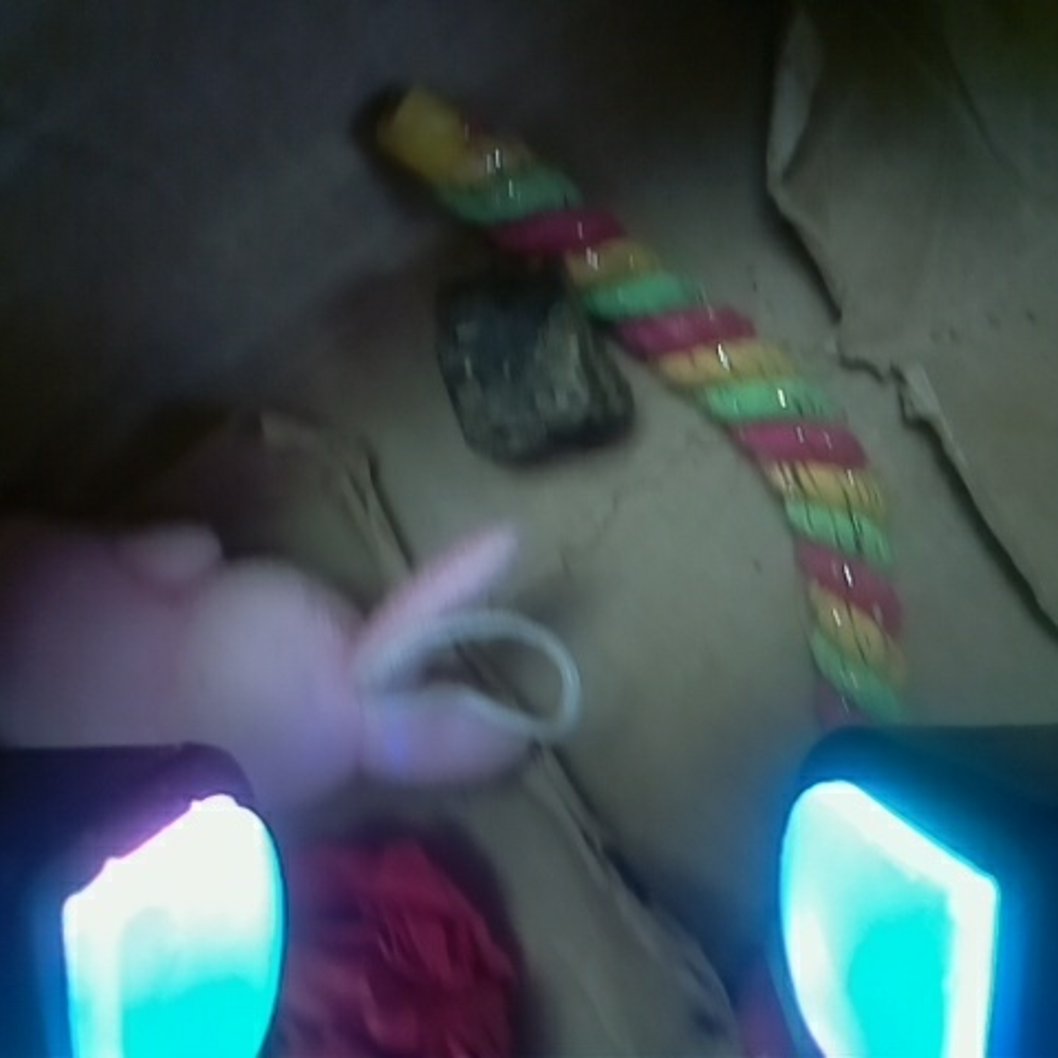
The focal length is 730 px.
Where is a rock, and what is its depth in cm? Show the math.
Location: (532, 375)
Endpoints: (446, 390), (598, 340)
Span in pixels = sqrt((598 - 446)^2 + (390 - 340)^2) = 160 px
Physical span: about 2.9 cm
Distance = focal length * physical span / span in pixels = 730 * 2.9 / 160 = 13.2 cm
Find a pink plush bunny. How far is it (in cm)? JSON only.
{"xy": [206, 651], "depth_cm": 10.7}
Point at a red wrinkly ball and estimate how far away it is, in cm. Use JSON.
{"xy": [415, 948], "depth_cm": 12.1}
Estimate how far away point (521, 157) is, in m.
0.134
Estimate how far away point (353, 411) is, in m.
0.148
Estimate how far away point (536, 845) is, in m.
0.143
